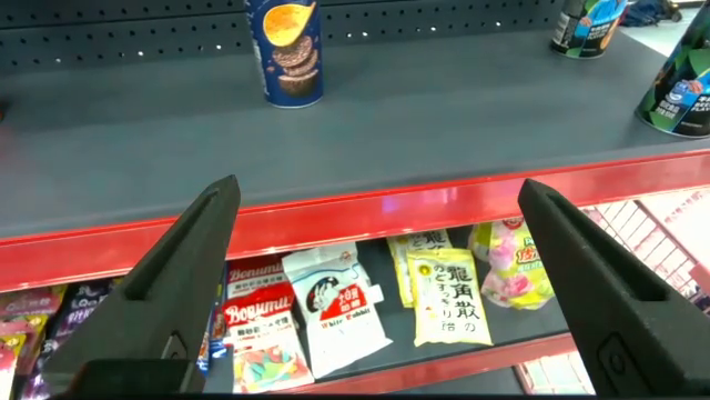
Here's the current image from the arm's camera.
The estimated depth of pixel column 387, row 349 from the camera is 62.6 cm.
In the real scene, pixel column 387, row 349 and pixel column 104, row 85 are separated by 56.7 cm, point to point.
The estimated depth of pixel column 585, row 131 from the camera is 34.7 cm.
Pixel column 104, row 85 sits 43.9 cm from the camera.
